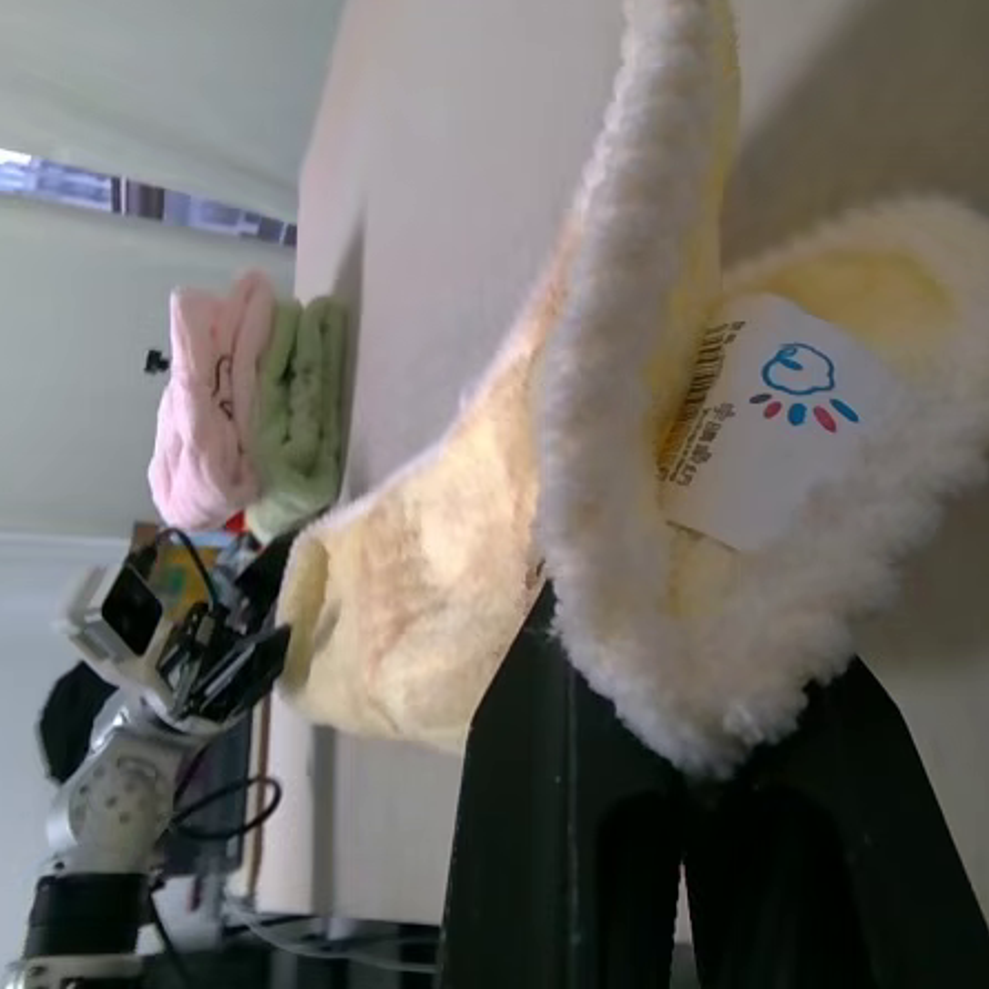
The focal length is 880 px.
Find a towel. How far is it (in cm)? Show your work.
Pixel: (198, 473)
Endpoints: (198, 528), (220, 296)
Apparent span = √((220 − 198)² + (528 − 296)²) = 233 px
True span ≈ 14.8 cm
Depth = focal length × true span ÷ apparent span = 880 × 14.8 ÷ 233 = 55.9 cm
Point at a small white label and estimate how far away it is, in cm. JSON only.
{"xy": [786, 400], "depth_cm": 8.1}
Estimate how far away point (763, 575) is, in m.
0.068
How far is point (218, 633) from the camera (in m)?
0.480
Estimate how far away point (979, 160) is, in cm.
12.1
